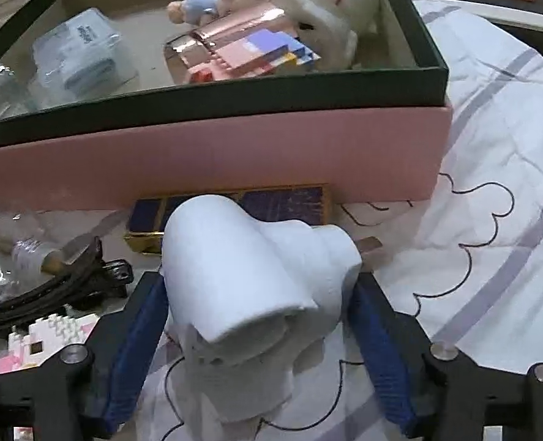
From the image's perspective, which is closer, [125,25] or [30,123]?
[30,123]

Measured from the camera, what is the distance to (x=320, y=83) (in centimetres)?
10.2

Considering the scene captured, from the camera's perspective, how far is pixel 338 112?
0.353ft

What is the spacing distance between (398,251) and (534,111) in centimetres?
11.0

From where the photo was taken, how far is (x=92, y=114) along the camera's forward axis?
4.53 inches

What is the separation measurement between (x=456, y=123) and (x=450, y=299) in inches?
3.33

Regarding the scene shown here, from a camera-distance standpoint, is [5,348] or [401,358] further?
[5,348]

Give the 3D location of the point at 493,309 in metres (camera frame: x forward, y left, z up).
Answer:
(0.109, -0.075, -0.031)

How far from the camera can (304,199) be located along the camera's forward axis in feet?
0.436

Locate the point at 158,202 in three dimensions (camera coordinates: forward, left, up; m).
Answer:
(0.144, 0.044, 0.007)

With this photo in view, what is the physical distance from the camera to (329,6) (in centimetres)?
15.2

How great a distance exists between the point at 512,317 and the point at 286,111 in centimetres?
10.1

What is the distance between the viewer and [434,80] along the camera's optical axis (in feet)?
0.318

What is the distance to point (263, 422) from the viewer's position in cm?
10.4

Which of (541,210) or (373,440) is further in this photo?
(541,210)

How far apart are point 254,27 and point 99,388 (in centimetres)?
14.0

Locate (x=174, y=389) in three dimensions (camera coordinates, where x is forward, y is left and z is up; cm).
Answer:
(11.4, 3.1, -5.7)

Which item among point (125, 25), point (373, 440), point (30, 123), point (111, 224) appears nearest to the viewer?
point (373, 440)

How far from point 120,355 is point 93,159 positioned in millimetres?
86

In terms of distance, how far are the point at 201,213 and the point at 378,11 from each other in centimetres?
15.1

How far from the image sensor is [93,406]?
0.062m

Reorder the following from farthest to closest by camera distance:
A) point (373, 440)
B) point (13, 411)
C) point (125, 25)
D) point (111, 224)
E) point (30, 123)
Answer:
1. point (125, 25)
2. point (111, 224)
3. point (30, 123)
4. point (373, 440)
5. point (13, 411)

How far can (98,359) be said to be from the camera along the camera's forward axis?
0.236ft
